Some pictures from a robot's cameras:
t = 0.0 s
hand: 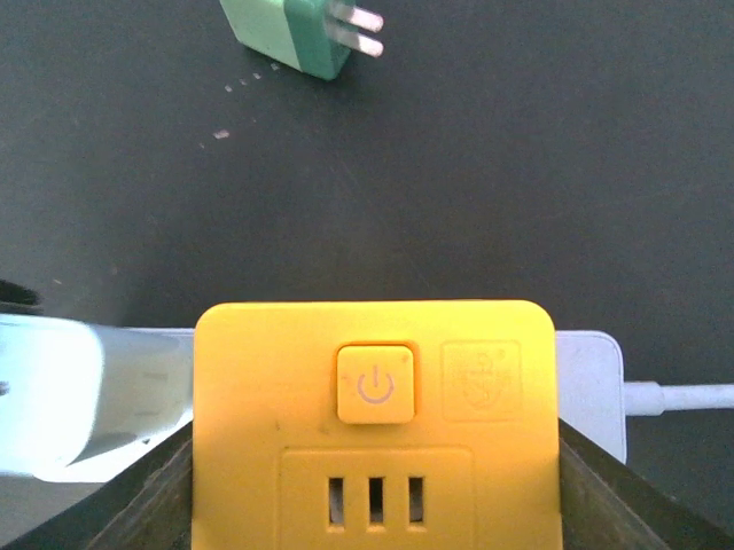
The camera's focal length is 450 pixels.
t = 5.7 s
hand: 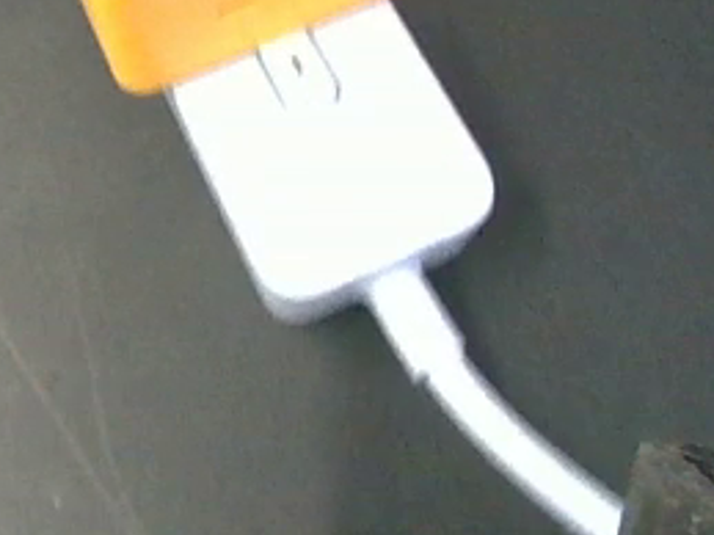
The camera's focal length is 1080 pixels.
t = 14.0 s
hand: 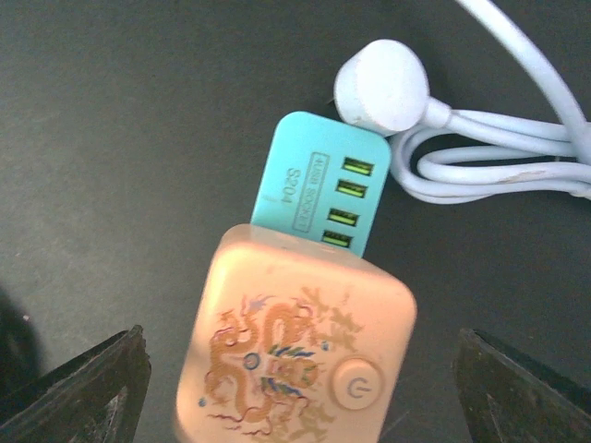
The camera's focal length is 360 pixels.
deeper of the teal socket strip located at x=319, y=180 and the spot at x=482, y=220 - the spot at x=482, y=220
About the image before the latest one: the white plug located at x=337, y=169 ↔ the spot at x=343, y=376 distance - 4.3 cm
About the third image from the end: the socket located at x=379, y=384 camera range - 6.9 cm
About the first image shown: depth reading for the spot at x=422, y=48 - 18.4 cm
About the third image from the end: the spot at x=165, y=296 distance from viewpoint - 16.7 cm
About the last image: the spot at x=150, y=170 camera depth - 17.4 cm
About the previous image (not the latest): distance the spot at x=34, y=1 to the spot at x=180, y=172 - 5.2 cm
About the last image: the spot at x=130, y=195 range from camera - 17.4 cm
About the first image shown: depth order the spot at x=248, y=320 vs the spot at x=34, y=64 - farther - the spot at x=34, y=64
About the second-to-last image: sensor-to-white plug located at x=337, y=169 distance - 18.4 cm
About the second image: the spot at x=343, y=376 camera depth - 20.7 cm
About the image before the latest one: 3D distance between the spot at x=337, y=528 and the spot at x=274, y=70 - 8.2 cm
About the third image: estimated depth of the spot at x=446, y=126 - 16.3 cm
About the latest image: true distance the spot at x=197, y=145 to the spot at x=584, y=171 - 17.6 cm
